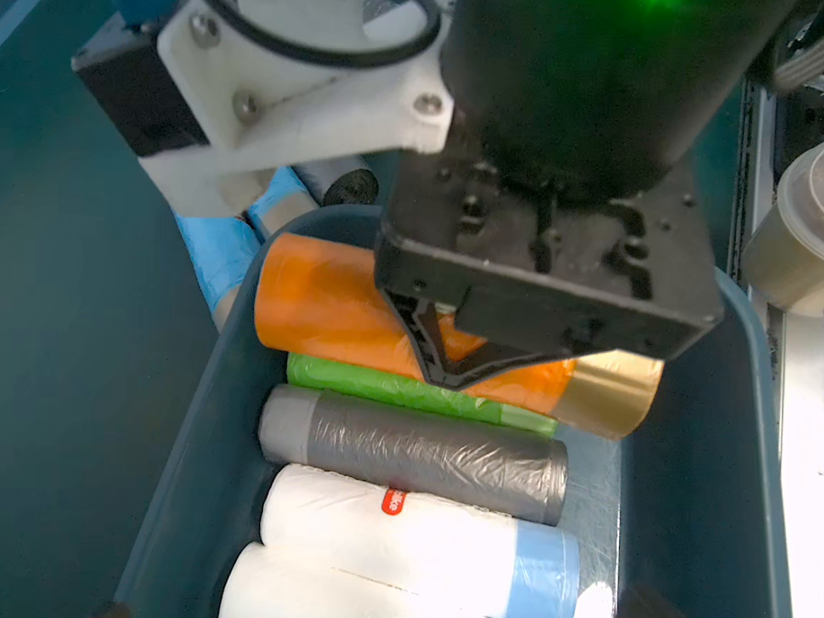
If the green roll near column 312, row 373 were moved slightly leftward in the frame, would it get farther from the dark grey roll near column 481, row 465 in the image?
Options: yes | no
yes
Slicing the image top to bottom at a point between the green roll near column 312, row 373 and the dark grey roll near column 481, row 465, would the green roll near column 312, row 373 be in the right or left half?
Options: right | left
left
